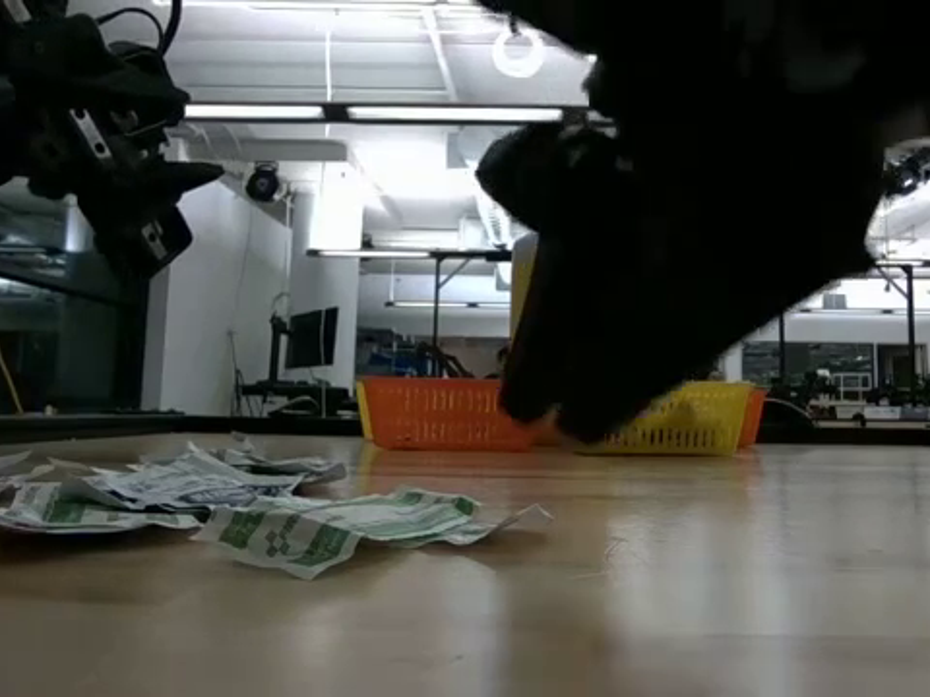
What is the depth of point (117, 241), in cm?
39.3
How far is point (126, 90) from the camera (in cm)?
31.1
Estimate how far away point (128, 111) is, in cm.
39.5
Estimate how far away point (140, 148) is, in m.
0.41
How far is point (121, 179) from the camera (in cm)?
36.4
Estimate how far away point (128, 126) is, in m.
0.40
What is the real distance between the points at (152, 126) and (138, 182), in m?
0.08
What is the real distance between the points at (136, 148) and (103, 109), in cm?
4.0
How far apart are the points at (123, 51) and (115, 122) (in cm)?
4.3
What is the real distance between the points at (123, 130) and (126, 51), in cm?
4.7
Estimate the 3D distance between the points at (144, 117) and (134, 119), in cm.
0.6
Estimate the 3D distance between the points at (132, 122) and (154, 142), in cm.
2.1
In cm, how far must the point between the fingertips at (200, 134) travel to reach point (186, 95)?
2.0
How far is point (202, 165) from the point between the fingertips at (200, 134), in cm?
2.2
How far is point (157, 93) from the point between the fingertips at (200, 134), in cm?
2.6
